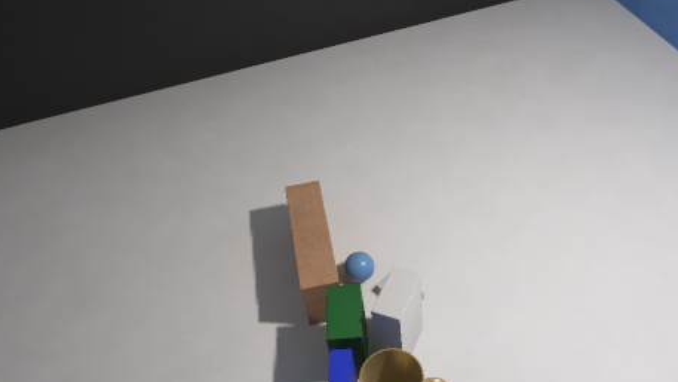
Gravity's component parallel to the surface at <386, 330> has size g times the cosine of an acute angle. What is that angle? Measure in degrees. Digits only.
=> 0
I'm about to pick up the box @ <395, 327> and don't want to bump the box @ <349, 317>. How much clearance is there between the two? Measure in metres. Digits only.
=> 0.012
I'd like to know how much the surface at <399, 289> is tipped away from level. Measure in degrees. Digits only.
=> 0
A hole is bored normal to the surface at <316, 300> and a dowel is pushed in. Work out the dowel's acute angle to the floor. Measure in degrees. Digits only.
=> 0
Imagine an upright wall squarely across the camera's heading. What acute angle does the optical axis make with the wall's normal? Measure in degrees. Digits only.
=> 45
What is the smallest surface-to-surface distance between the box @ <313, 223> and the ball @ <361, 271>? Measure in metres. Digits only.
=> 0.011
